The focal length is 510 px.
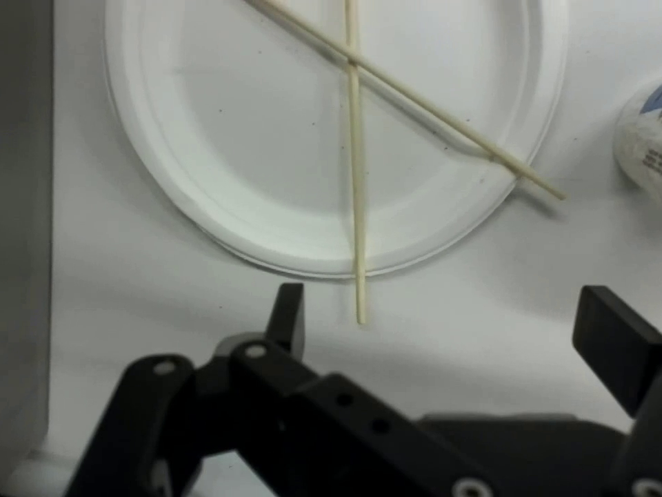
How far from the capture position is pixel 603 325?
0.142 metres

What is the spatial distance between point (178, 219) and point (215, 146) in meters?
0.053

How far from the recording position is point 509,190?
26.8cm

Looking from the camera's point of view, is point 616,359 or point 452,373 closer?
point 616,359

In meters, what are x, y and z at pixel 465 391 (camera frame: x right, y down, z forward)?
(0.091, 0.097, 0.340)

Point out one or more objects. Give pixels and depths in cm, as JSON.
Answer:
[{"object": "white plate", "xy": [285, 172], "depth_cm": 29.0}, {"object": "thin wooden stick", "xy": [357, 193], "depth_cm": 28.7}]

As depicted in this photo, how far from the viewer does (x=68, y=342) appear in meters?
0.349

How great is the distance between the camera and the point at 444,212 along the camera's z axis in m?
0.284

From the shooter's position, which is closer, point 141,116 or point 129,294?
point 141,116

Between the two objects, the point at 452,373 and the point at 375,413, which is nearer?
the point at 375,413

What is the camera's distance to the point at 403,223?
0.292 metres

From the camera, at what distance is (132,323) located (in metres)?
0.340

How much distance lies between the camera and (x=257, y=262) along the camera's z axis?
0.302m

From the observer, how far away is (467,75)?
26.2cm

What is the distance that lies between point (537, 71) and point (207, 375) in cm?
21.7

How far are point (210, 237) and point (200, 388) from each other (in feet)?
0.677

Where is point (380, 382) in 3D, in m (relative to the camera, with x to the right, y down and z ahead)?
(0.034, 0.091, 0.344)

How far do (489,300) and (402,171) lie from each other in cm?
10.1
